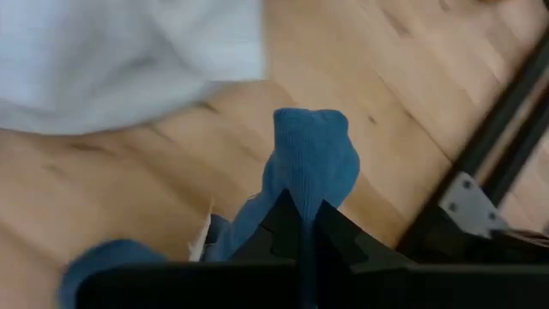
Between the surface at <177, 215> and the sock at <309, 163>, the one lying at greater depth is the surface at <177, 215>.
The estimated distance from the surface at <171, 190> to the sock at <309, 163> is 153 millimeters.
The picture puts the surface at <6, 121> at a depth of 177 millimeters.
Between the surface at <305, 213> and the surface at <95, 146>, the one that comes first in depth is the surface at <305, 213>.
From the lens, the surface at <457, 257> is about 239 millimeters away.
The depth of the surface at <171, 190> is 219 millimeters.
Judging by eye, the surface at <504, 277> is 35 millimeters from the camera.
